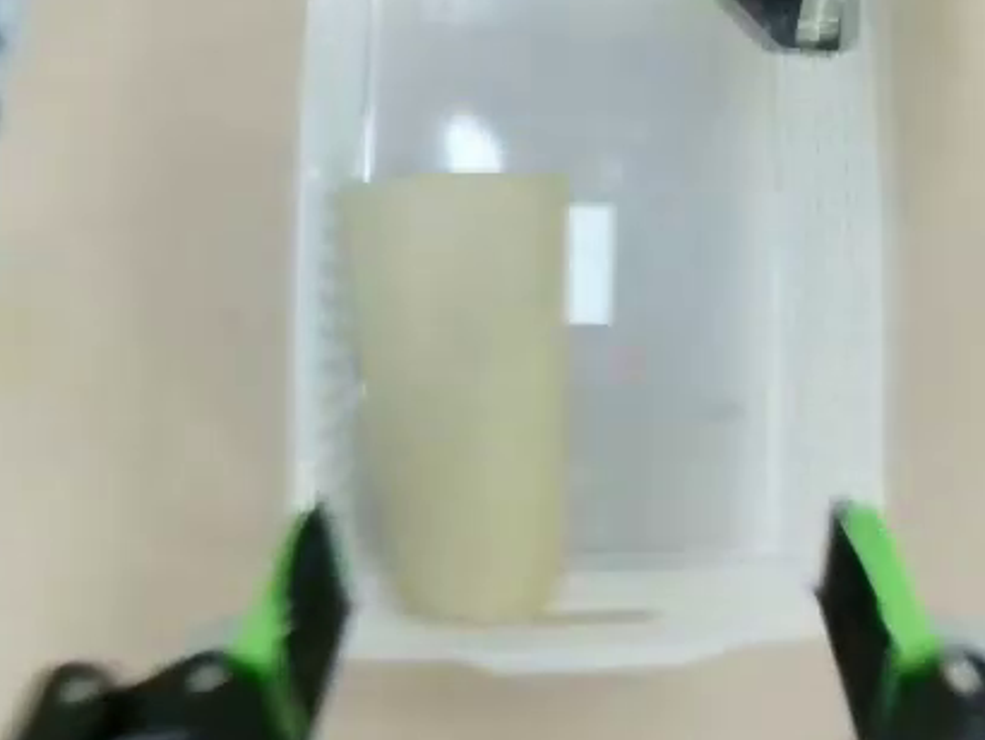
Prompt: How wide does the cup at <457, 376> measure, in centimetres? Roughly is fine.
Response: The cup at <457, 376>: about 7 centimetres.

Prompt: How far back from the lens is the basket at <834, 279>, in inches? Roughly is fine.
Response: The basket at <834, 279> sits about 16 inches away.

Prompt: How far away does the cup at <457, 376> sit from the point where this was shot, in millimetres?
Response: 277 millimetres or so.

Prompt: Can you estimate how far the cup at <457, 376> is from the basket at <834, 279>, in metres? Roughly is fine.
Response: The distance is about 0.20 metres.

